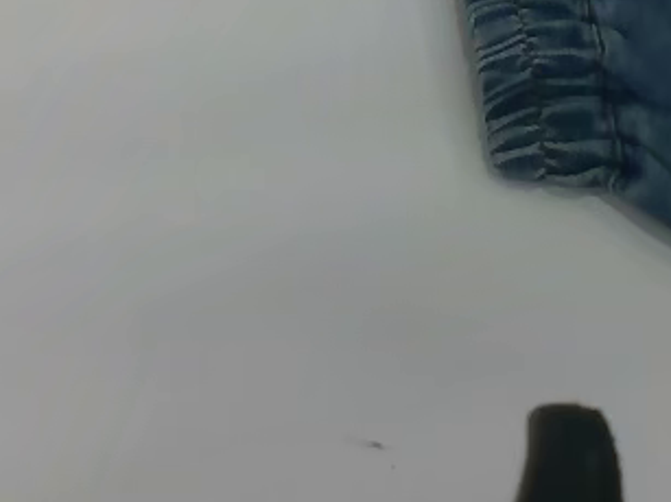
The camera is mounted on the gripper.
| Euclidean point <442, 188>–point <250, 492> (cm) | 12.0 |
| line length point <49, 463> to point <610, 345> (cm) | 17.4 |
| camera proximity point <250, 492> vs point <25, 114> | point <250, 492> |
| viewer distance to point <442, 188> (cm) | 44.9 |
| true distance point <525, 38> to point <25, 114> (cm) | 17.3 |
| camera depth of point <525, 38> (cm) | 43.0 |
